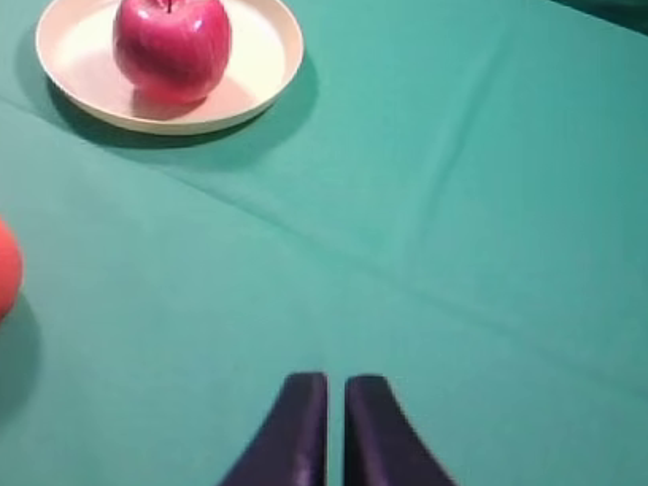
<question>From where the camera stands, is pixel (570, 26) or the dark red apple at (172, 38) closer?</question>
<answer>The dark red apple at (172, 38)</answer>
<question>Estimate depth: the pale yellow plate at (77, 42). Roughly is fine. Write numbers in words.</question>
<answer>Fifty-six centimetres</answer>
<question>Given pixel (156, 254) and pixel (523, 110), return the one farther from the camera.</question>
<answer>Pixel (523, 110)</answer>
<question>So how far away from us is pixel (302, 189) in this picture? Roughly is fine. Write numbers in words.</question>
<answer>Fifty centimetres</answer>
